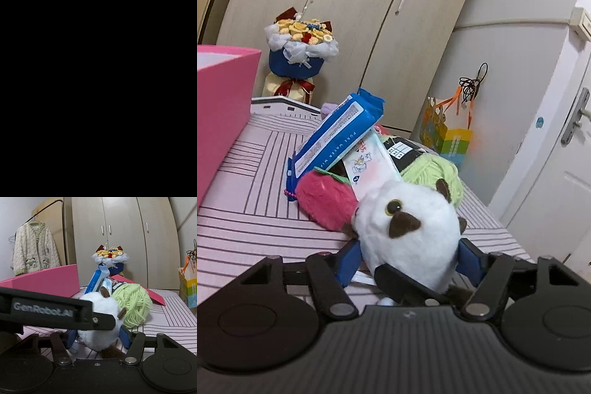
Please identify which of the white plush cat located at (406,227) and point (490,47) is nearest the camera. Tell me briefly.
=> Pretty sure it's the white plush cat located at (406,227).
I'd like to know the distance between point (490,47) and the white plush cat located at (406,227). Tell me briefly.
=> ~932 mm
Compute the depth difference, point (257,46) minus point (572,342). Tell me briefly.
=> 622 mm more distance.
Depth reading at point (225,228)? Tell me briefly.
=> It's 141 mm away.
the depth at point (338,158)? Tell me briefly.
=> It's about 207 mm away.
